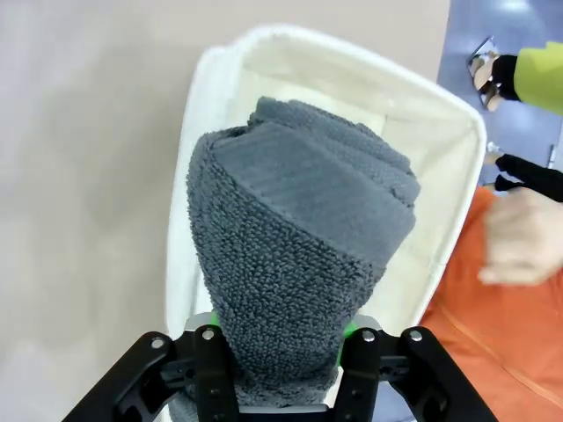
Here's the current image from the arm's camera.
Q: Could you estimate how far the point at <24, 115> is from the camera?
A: Roughly 21.2 cm from the viewpoint.
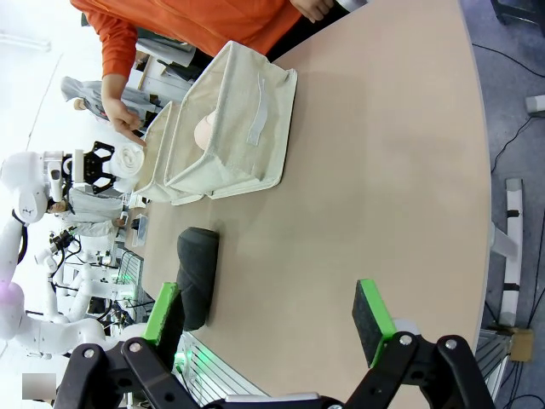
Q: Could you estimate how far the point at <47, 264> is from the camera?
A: Roughly 157.5 cm from the viewpoint.
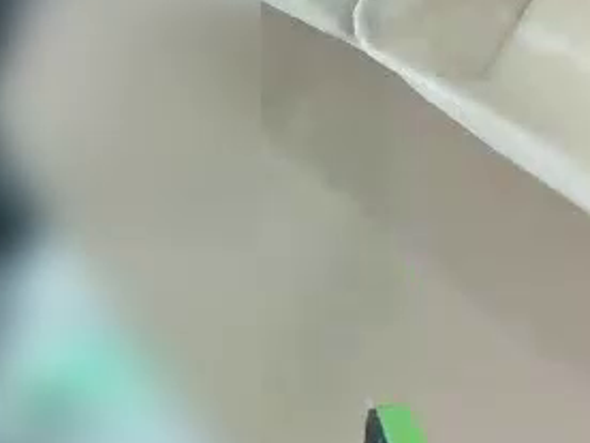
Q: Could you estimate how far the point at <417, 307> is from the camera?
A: Roughly 50.3 cm from the viewpoint.
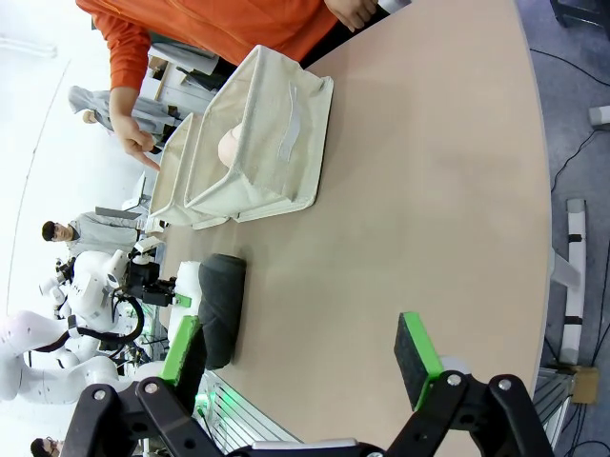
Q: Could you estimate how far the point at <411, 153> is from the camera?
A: Roughly 35.7 cm from the viewpoint.
